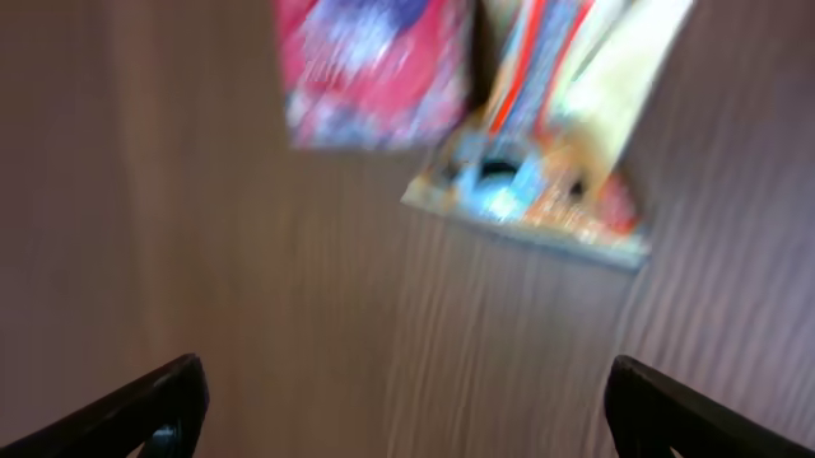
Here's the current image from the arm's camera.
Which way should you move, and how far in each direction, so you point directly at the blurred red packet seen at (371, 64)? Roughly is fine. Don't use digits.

Left by two centimetres / up by six centimetres

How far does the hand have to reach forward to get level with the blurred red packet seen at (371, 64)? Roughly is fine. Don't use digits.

Nineteen centimetres

